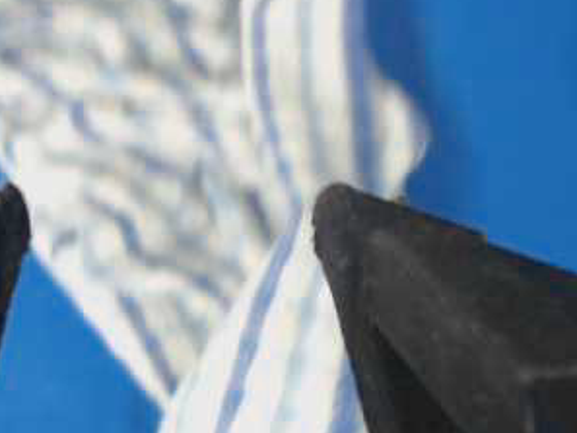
point (537, 160) z-depth ... 35.3 centimetres.
point (535, 189) → point (96, 138) length ... 12.2 centimetres.
the towel at pixel (156, 123) depth (from camera) ... 35.5 centimetres.
